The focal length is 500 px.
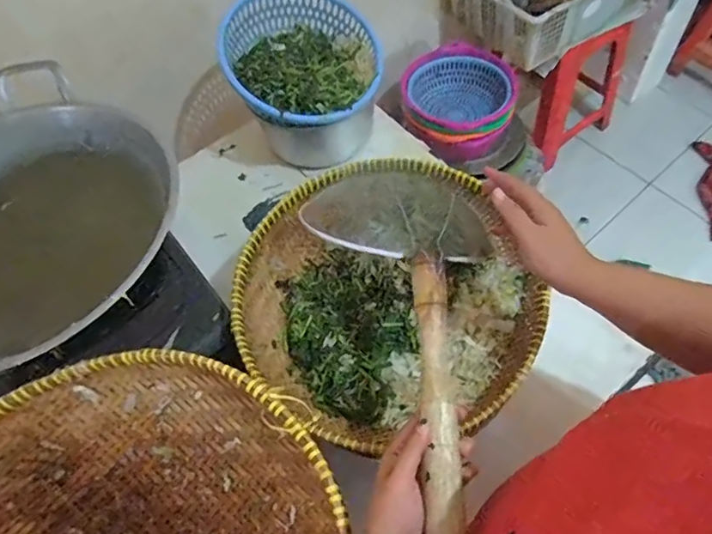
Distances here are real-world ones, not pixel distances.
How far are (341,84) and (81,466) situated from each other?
64.6 cm

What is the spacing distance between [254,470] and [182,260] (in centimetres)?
28.7

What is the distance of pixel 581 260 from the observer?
1.419 feet

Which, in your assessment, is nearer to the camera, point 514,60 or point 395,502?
point 395,502

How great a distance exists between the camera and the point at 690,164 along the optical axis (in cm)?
157.8

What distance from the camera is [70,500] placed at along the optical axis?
571 mm

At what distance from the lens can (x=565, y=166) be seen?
5.523 ft

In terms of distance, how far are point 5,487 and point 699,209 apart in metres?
1.857

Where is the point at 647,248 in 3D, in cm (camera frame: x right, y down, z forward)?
(104.0, -6.6, 170.0)

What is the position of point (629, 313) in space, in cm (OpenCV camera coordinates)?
(24.4, 4.2, 42.6)

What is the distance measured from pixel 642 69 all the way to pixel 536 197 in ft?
5.445

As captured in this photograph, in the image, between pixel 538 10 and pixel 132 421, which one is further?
pixel 538 10

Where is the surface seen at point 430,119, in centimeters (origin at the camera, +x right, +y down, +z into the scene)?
(18.9, -37.0, 123.4)

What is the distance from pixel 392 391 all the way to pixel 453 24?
48.07 inches

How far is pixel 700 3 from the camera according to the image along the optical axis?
1.594m

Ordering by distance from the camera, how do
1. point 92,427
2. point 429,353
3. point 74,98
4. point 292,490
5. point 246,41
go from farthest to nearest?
point 246,41 > point 74,98 > point 92,427 > point 292,490 > point 429,353

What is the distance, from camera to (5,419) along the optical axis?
55.0 cm

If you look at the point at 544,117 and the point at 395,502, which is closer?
the point at 395,502

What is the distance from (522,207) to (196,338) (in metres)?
0.418

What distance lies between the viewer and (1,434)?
54.9 centimetres

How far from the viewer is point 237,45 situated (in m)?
0.850

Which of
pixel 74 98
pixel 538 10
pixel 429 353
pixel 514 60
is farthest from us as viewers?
pixel 514 60

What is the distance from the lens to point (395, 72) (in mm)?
1554
